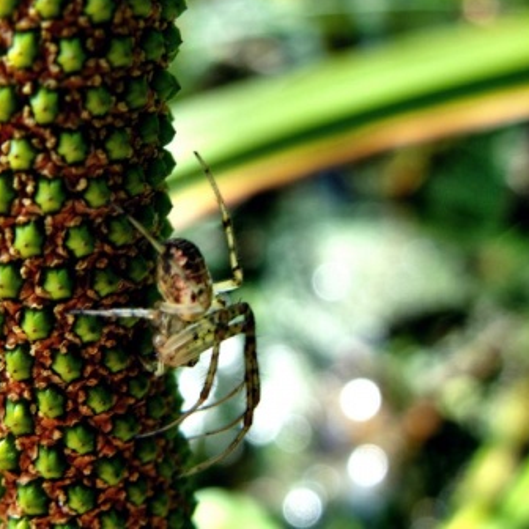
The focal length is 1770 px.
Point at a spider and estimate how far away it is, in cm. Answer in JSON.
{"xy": [197, 321], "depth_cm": 11.6}
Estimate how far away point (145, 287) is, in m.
0.107
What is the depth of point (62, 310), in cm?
10.2
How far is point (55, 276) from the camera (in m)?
0.101
